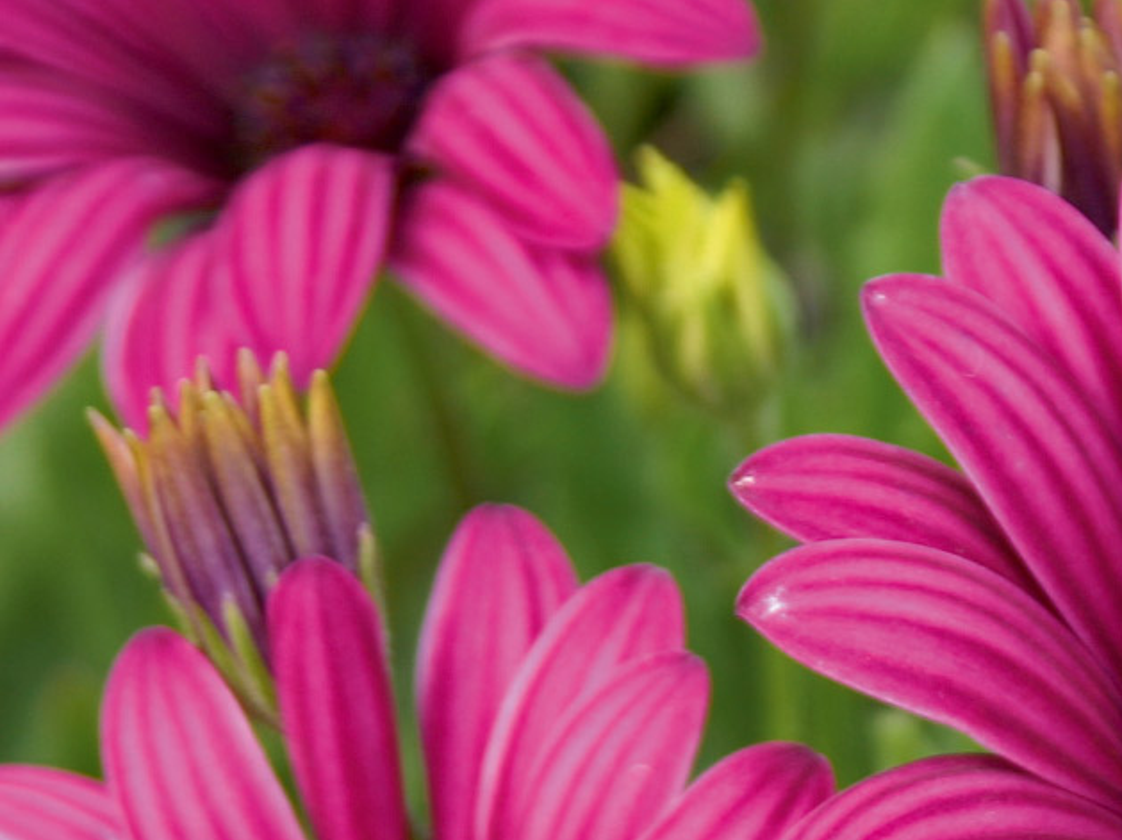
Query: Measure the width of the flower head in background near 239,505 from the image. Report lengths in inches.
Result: approx. 0.4 inches
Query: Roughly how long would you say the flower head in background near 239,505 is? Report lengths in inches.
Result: approx. 0.6 inches
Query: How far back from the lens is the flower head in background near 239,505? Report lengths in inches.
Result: approx. 5.8 inches
